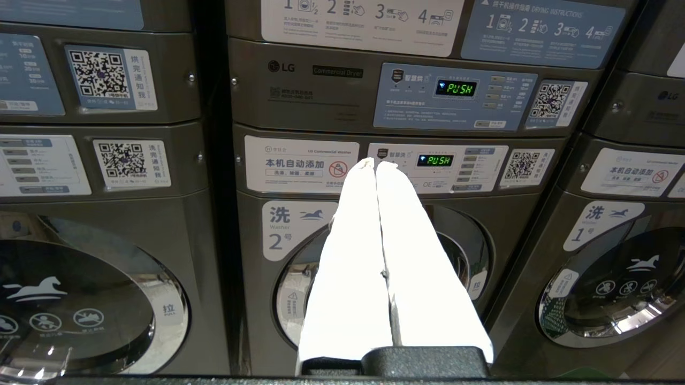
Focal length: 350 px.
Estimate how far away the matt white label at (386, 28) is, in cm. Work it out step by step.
Physical span ≈ 28.5 cm
Opposite edges: (261, 28), (457, 28)
Apparent span = 457 − 261 = 196 px
Distance from the camera = focal length × physical span ÷ apparent span = 350 × 28.5 ÷ 196 = 50.9 cm
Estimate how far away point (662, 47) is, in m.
0.602
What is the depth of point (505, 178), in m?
0.714
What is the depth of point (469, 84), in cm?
57.3
